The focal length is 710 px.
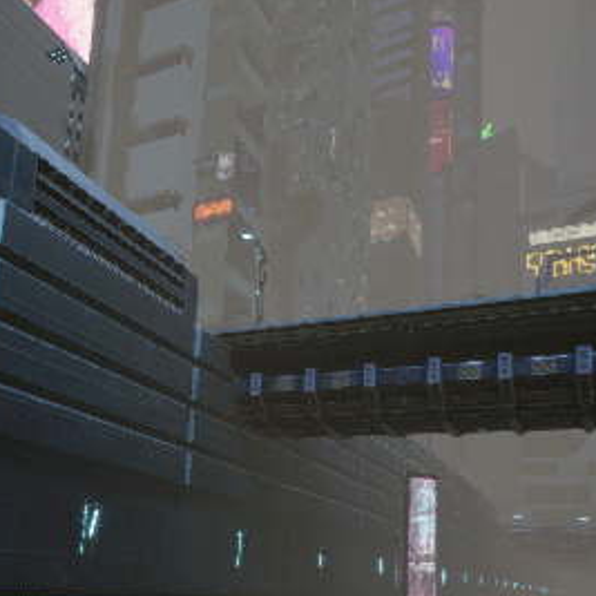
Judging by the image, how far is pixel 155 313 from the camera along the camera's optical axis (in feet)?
46.6

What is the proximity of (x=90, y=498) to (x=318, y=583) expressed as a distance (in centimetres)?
1156

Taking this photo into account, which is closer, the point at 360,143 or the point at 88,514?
the point at 88,514

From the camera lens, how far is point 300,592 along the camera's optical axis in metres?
19.8

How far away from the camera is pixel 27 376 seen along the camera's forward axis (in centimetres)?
1060

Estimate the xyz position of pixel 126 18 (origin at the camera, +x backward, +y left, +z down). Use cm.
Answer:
(-6283, 1461, -2231)

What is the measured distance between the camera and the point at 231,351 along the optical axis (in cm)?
1693

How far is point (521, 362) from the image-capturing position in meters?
14.6

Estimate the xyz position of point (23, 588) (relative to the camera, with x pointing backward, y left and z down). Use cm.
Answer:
(-1002, 426, 447)

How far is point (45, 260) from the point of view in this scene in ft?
37.5

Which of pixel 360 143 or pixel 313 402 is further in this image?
pixel 360 143

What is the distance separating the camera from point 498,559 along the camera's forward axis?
5411 centimetres

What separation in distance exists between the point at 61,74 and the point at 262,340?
18555mm

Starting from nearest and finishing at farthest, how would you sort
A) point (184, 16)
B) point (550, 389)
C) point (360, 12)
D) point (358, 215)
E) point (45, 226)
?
point (45, 226) → point (550, 389) → point (184, 16) → point (358, 215) → point (360, 12)

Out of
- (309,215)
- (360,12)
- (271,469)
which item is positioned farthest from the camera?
(360,12)

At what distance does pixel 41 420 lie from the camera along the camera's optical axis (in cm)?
1071

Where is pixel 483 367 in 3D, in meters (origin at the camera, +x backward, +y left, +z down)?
(-14.85, -3.57, 1.48)

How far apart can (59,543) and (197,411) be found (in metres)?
5.00

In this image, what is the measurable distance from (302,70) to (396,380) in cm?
6565

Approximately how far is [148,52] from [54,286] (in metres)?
52.7

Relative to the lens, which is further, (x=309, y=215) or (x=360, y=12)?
(x=360, y=12)

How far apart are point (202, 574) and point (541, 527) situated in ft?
171

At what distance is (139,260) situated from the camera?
15177 mm
